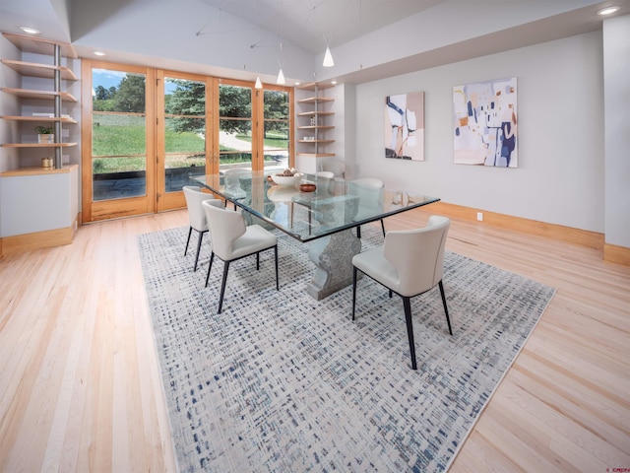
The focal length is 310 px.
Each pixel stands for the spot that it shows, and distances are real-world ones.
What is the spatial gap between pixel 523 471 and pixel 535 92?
170 inches

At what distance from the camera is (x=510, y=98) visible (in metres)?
4.14

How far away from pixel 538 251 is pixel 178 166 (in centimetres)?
549

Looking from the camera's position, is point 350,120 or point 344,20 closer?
point 344,20

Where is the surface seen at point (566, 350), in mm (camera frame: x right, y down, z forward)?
(1531, 692, 1910)

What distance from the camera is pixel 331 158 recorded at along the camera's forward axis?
664cm

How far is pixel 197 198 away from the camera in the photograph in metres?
2.83

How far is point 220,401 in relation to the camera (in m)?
1.54

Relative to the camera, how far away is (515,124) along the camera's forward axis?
415 cm

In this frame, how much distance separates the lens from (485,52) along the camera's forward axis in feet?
13.8

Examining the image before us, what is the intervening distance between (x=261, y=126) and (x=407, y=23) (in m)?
3.19

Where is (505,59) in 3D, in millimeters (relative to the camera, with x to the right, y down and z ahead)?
(2525, -2342, 4160)

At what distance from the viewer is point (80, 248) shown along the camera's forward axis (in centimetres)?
366

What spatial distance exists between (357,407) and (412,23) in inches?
187

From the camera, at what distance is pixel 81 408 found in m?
1.48

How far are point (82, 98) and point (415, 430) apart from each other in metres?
5.65

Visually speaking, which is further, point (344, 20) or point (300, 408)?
point (344, 20)

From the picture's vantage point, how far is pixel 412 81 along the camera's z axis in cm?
534

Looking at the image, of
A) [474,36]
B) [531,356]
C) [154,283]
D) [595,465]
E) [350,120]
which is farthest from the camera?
[350,120]

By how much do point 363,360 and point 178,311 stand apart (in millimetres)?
1407

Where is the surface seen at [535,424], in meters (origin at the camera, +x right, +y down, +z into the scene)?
(0.99, 0.84, 1.41)

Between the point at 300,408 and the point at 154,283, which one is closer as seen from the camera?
the point at 300,408

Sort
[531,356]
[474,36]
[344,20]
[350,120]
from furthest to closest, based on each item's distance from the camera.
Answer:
[350,120] → [344,20] → [474,36] → [531,356]
